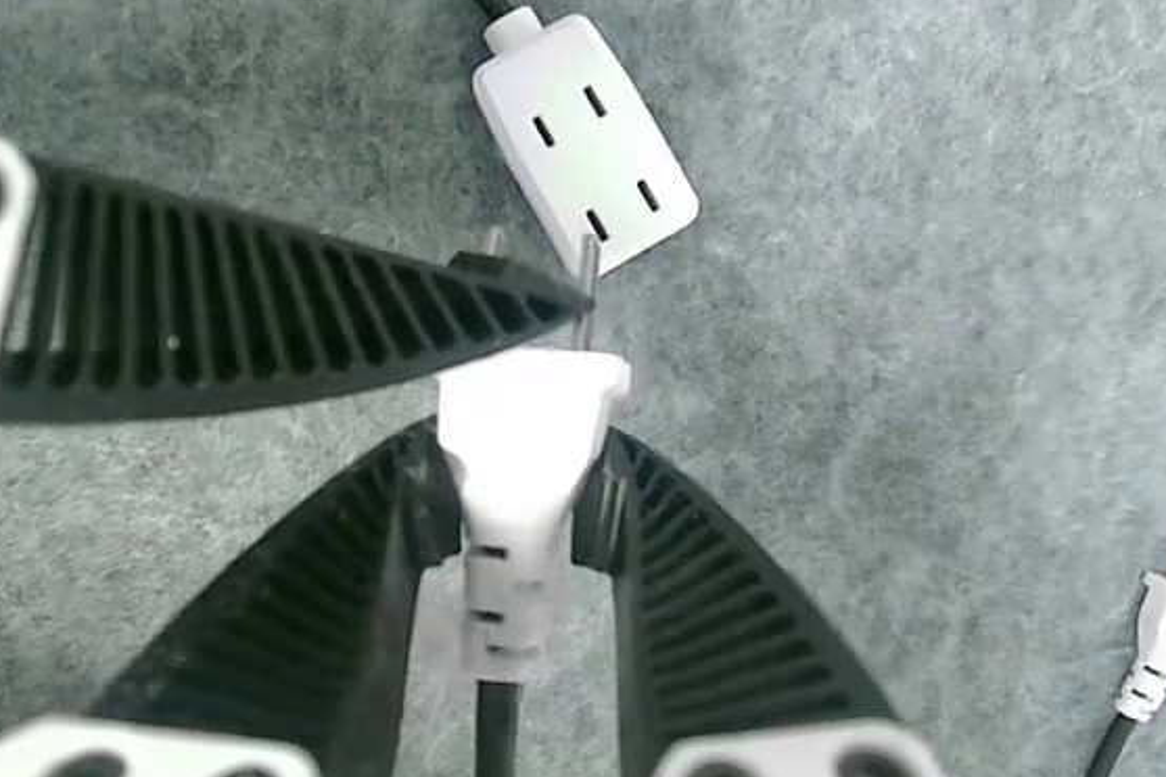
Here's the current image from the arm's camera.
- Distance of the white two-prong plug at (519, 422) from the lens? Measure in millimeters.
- 125mm
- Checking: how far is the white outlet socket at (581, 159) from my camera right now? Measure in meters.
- 0.200m
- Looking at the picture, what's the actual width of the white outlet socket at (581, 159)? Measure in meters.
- 0.031m
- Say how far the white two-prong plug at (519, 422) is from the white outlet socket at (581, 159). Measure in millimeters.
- 88mm
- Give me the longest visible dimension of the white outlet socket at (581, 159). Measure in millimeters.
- 59mm
